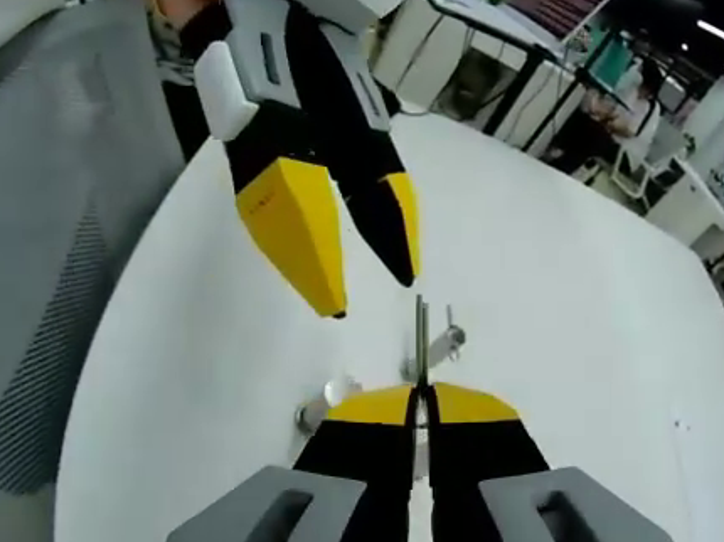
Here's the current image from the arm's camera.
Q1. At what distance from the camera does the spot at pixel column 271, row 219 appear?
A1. 9.4 cm.

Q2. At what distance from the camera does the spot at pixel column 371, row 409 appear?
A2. 9.1 cm.

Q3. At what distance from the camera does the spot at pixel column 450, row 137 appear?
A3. 47.7 cm.

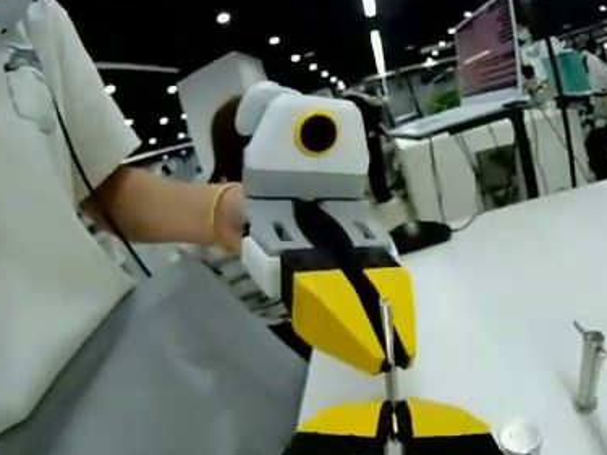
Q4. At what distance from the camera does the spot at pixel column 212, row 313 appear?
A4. 29.9 cm.

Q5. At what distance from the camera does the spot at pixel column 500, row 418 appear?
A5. 17.4 cm.

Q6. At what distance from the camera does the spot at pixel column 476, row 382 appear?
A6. 21.4 cm.

